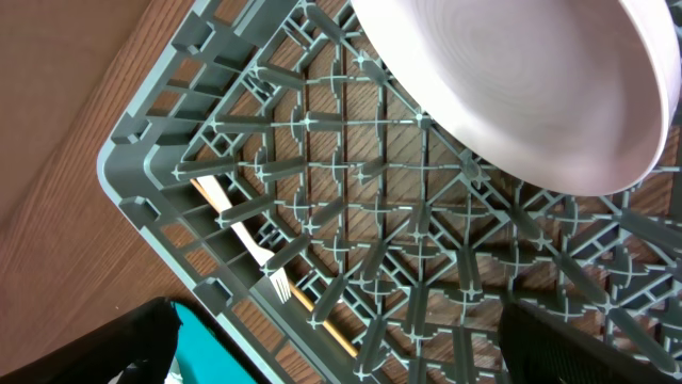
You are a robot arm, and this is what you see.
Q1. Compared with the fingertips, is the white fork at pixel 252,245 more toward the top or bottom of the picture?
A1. top

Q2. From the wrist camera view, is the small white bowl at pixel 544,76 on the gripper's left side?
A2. no

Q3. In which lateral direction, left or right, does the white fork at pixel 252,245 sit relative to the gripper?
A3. left

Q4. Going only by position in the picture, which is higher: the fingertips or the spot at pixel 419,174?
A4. the spot at pixel 419,174

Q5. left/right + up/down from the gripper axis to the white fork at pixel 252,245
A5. left: 84 mm; down: 116 mm

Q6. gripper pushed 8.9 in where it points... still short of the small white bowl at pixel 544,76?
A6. no

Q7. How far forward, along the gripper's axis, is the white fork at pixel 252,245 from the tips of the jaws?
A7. 209 mm

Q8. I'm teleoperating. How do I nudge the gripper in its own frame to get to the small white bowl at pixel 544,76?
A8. right: 106 mm; up: 51 mm; forward: 115 mm

